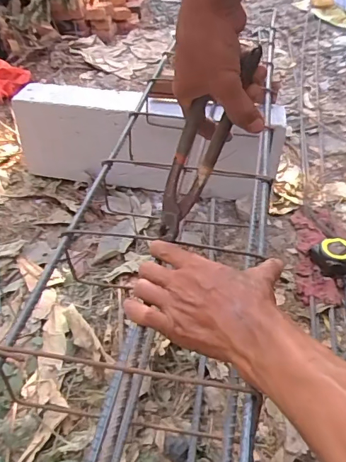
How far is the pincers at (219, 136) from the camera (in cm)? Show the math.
Opposite edges: (245, 50), (162, 239)
True size ≈ 21.9 cm
Size in the image = √((245 - 162)² + (239 - 50)²) = 206 px
Focal length ≈ 430 px
Distance from the camera = focal length × true size / size in the image = 430 × 21.9 / 206 = 45.7 cm
